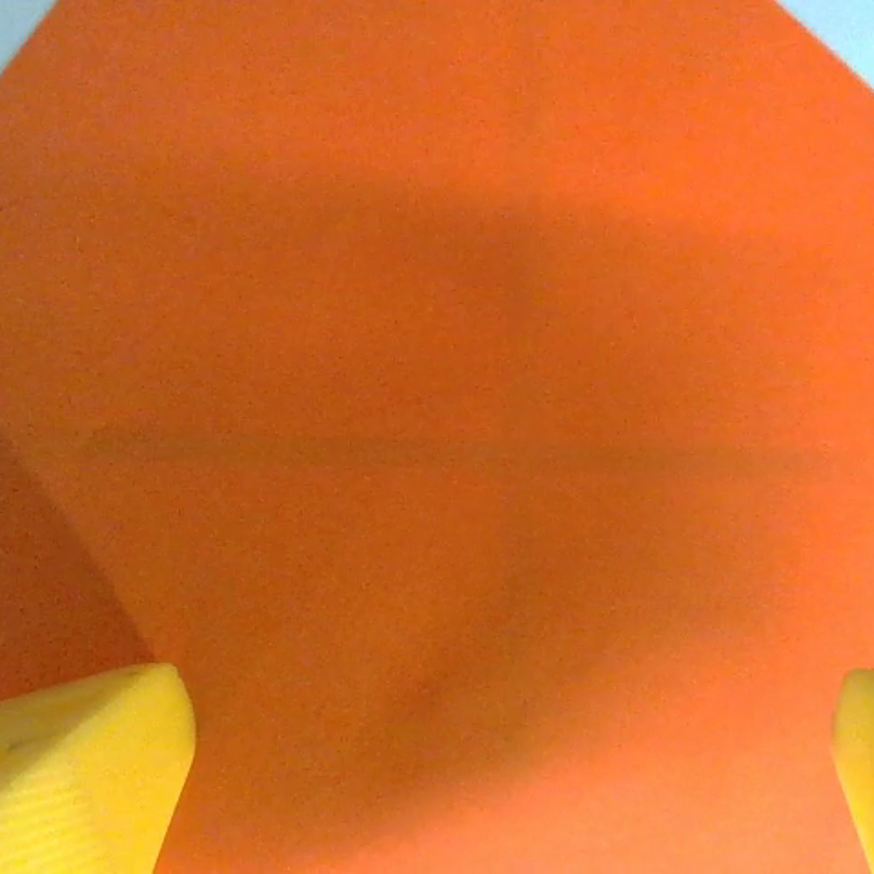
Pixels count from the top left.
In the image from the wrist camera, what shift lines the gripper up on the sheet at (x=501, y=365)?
left by 0.1 cm, up by 3.5 cm
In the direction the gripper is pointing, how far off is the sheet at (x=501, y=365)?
3.3 cm
